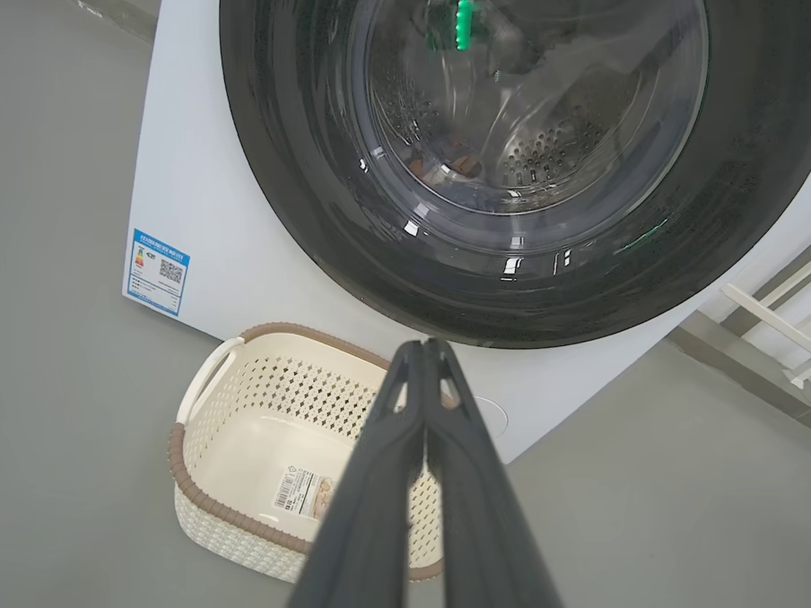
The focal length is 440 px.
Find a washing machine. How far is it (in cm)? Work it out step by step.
Position in the image: (479, 153)
Edge pixels: (131, 211), (809, 211)
Size in the image = 809 - 131 = 678 px
True size ≈ 68.6 cm
Depth = focal length × true size / size in the image = 440 × 68.6 / 678 = 44.5 cm
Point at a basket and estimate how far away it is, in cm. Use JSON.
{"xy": [283, 385], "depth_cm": 54.1}
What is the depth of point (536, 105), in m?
0.413
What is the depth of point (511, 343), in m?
0.476
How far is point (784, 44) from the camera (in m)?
0.303
